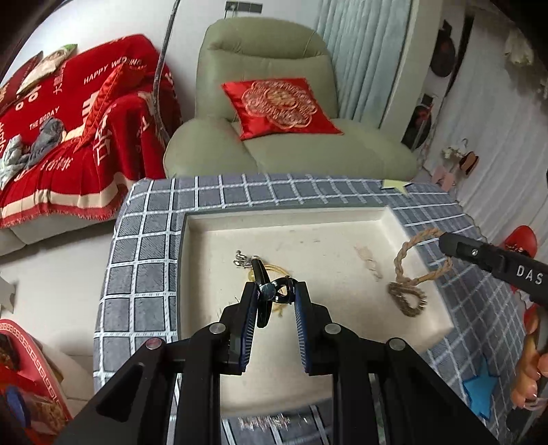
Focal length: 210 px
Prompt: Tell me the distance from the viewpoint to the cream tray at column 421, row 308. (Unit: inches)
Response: 8

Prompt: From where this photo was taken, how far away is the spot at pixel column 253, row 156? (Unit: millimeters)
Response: 582

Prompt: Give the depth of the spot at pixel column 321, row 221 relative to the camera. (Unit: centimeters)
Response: 29

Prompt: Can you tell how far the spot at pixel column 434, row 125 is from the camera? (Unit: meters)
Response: 1.56

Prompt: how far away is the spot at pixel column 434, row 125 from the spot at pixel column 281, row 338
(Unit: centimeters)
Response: 252

